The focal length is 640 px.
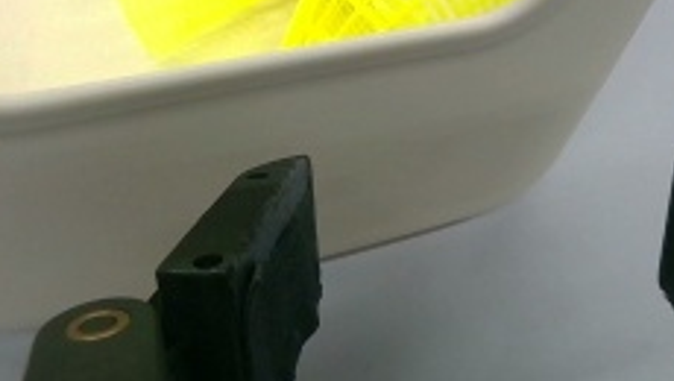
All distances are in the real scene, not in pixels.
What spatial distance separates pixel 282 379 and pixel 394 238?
8.9 centimetres

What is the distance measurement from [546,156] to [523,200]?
25mm

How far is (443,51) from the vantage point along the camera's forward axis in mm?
101

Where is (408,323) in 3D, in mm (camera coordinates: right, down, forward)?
(19, 35, 163)

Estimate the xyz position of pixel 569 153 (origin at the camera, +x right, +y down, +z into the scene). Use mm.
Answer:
(72, -12, 190)

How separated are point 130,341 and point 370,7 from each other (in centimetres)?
10.9

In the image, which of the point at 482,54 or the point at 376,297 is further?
the point at 376,297

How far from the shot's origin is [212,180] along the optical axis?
103mm

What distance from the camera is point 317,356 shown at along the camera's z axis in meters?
0.16

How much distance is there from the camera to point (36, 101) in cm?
8.9

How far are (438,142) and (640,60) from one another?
0.12 m

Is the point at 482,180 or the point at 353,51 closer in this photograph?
the point at 353,51

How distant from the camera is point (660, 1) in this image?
8.96 inches

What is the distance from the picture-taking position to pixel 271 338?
85 mm

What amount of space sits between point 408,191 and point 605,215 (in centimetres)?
7.0

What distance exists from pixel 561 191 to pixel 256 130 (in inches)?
4.32

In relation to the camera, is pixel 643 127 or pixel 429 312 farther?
pixel 643 127

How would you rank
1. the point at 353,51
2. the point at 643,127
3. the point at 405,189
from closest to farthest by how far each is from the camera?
the point at 353,51, the point at 405,189, the point at 643,127

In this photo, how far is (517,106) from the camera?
0.13 metres

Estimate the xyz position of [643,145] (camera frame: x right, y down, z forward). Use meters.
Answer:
(0.098, -0.015, 0.192)

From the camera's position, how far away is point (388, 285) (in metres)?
0.17

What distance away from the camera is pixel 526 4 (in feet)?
0.32

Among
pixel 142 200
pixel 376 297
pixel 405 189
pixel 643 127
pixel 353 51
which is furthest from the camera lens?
pixel 643 127
